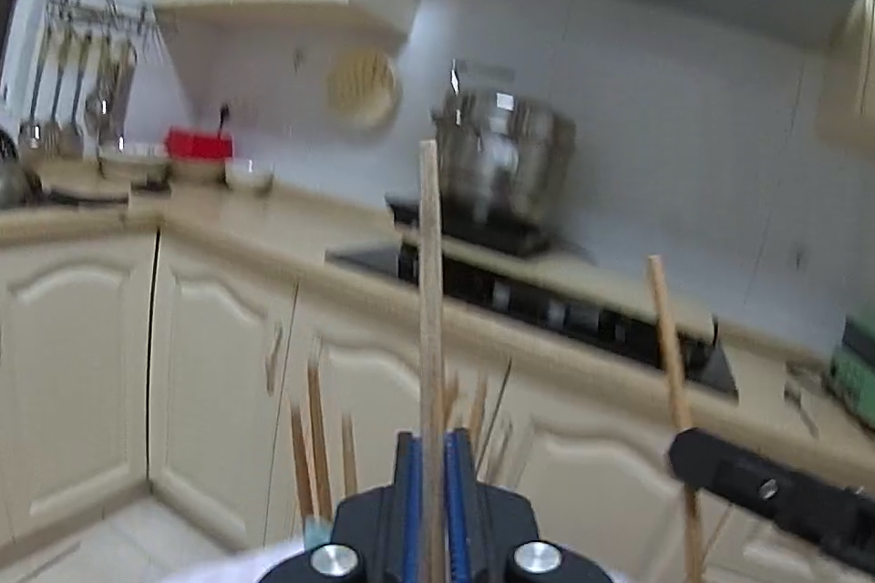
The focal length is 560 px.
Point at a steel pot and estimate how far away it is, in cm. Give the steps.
Position in the image: (505, 148)
Endpoints: (490, 214), (509, 93)
Apparent size = sqrt((509 - 490)^2 + (214 - 93)^2) = 122 px
Physical size ≈ 23.7 cm
Depth = focal length * physical size / apparent size = 560 * 23.7 / 122 = 108.8 cm
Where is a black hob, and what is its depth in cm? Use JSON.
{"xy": [520, 301], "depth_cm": 94.6}
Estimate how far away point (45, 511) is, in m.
1.010
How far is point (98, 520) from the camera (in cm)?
119.2
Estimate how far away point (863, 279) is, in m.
1.043
